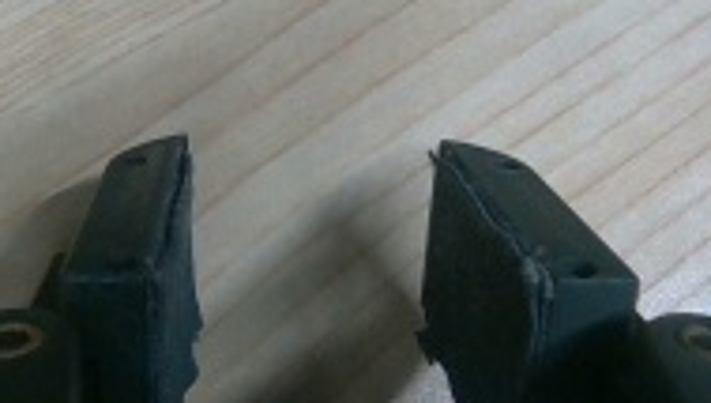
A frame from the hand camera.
<question>distance from camera to the surface at column 528, row 35? No need to be exact.</question>
<answer>about 136mm</answer>
<question>Camera-to-surface at column 47, row 261 range? No need to be exact.</question>
<answer>about 107mm</answer>
<question>Work out how far the surface at column 50, row 359 is from the surface at column 378, row 80. No need to be exact.</question>
<answer>about 76mm</answer>
<question>How long would a straight line from the surface at column 671, row 254 to the surface at column 682, row 370 be? No need to be exact.</question>
<answer>about 62mm</answer>
<question>Compare the depth of the surface at column 50, row 359 and the surface at column 671, row 254; which is closer to the camera?</question>
<answer>the surface at column 50, row 359</answer>
<question>What's the depth to the surface at column 378, row 80? No need to be exact.</question>
<answer>about 127mm</answer>
<question>Guess how far the surface at column 682, row 370 is from the lens. No need to be exact.</question>
<answer>about 69mm</answer>
